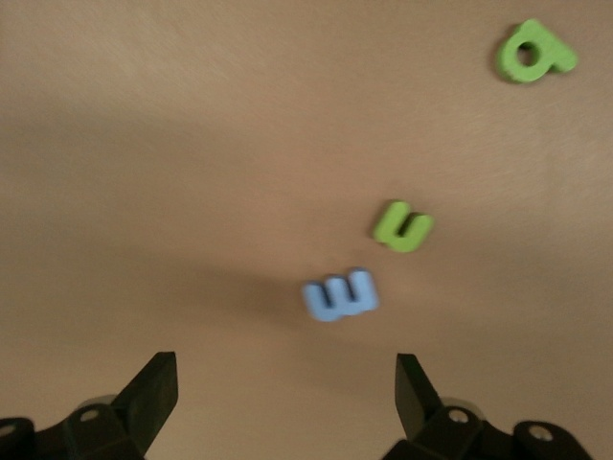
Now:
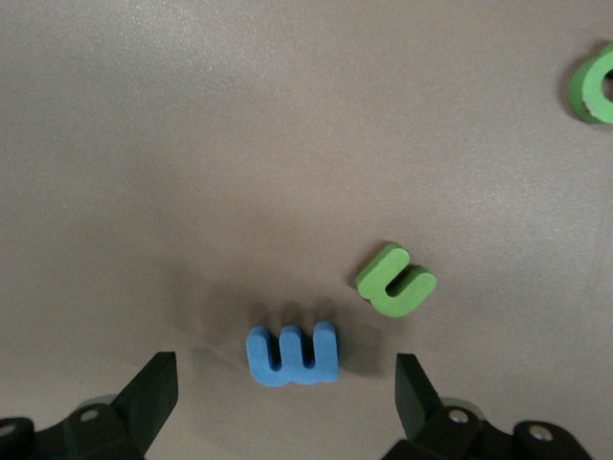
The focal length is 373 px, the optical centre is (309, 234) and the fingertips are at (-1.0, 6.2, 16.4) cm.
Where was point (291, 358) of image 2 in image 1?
[339, 297]
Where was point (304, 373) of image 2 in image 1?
[352, 306]
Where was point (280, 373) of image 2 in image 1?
[333, 310]
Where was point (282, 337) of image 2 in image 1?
[328, 283]
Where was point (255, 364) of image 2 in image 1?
[312, 308]
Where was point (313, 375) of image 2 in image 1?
[360, 306]
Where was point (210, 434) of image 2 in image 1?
[290, 367]
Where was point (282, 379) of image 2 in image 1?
[336, 314]
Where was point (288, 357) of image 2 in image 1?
[337, 297]
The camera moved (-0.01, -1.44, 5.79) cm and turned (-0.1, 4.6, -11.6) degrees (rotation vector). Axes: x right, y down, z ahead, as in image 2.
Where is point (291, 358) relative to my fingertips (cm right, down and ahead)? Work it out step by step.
In image 1: (339, 297)
Lens distortion: small
With the camera's turn undone = (339, 297) rotated by (0.1, -4.6, 11.6) degrees = (296, 298)
Parallax in y = 298 - 358 = -60 px
Pixels from centre = 298 - 234 = 64 px
Depth = (focal length * move down - pixels from centre * move ahead) / parallax = (373 * (-1.44) - 64 * 5.79) / (-60) = (-537.12 - 370.56) / (-60) = -907.68 / (-60) = 15.1 cm
Right of the camera = (x - centre x) * depth / focal length = (291 - 309) * 15.1 / 373 = -0.7 cm
Down from the camera = (y - centre y) * depth / focal length = (358 - 234) * 15.1 / 373 = 5.0 cm
Offset = (right, down, depth) - fingertips = (-0.7, 5.0, 15.1) - (-1.0, 6.2, 16.4) = (0.3, -1.2, -1.3) cm
Would the fingertips close on that exact spot? maybe
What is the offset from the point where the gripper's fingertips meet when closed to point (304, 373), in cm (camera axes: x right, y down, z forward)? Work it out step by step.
In image 1: (352, 306)
Lens distortion: small
With the camera's turn undone = (352, 306) rotated by (0.1, -4.6, 11.6) degrees = (307, 309)
Parallax in y = 309 - 373 = -64 px
Pixels from centre = 309 - 234 = 75 px
Depth = (focal length * move down - pixels from centre * move ahead) / parallax = (373 * (-1.44) - 75 * 5.79) / (-64) = (-537.12 - 434.25) / (-64) = -971.37 / (-64) = 15.2 cm
Right of the camera = (x - centre x) * depth / focal length = (304 - 309) * 15.2 / 373 = -0.2 cm
Down from the camera = (y - centre y) * depth / focal length = (373 - 234) * 15.2 / 373 = 5.7 cm
Offset = (right, down, depth) - fingertips = (-0.2, 5.7, 15.2) - (-1.0, 6.2, 16.4) = (0.8, -0.5, -1.2) cm
Would the fingertips close on that exact spot? yes
